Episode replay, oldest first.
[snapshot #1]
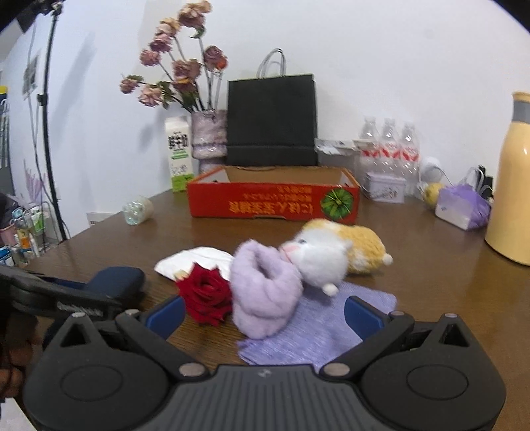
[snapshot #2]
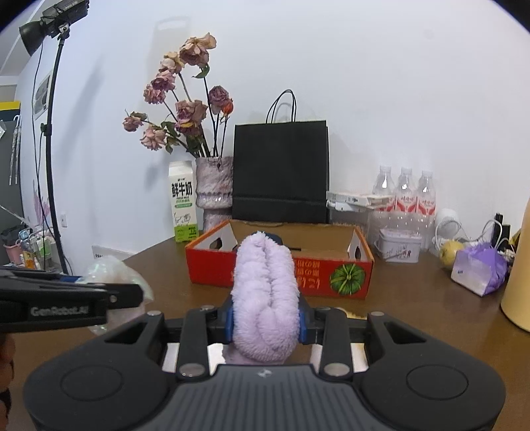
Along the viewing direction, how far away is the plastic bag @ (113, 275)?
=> The plastic bag @ (113, 275) sits 158 millimeters from the camera.
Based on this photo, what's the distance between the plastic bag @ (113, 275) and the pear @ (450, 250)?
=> The distance of the plastic bag @ (113, 275) from the pear @ (450, 250) is about 611 millimeters.
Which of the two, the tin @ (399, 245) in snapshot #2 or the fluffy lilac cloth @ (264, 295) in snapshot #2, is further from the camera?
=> Of the tin @ (399, 245) in snapshot #2 and the fluffy lilac cloth @ (264, 295) in snapshot #2, the one sitting further away is the tin.
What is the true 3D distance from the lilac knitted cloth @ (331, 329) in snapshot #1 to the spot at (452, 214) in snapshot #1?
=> The segment joining the lilac knitted cloth @ (331, 329) in snapshot #1 and the spot at (452, 214) in snapshot #1 has a length of 442 millimeters.
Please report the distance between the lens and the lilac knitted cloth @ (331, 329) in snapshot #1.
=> The estimated depth of the lilac knitted cloth @ (331, 329) in snapshot #1 from the camera is 199 millimeters.
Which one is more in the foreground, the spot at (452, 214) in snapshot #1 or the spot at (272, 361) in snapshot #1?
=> Measured from the camera, the closer of the spot at (452, 214) in snapshot #1 and the spot at (272, 361) in snapshot #1 is the spot at (272, 361) in snapshot #1.
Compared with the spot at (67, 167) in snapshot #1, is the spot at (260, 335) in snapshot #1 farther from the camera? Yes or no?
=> no
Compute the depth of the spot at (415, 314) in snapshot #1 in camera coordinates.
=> The spot at (415, 314) in snapshot #1 lies at roughly 209 millimeters from the camera.
